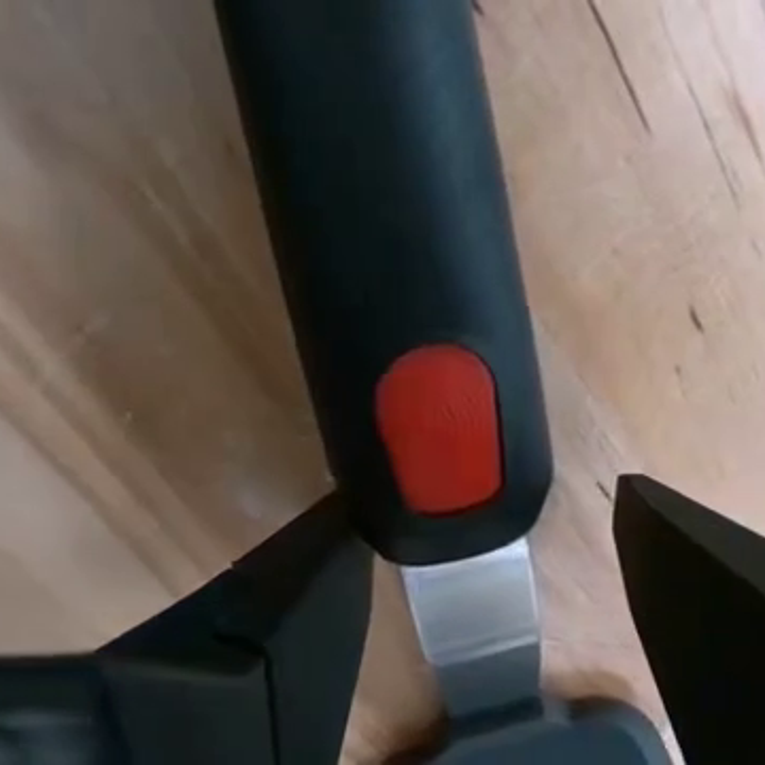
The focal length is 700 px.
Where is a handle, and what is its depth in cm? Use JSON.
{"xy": [358, 71], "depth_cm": 7.0}
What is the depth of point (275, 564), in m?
0.08
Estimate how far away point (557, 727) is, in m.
0.13
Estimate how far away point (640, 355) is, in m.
0.11
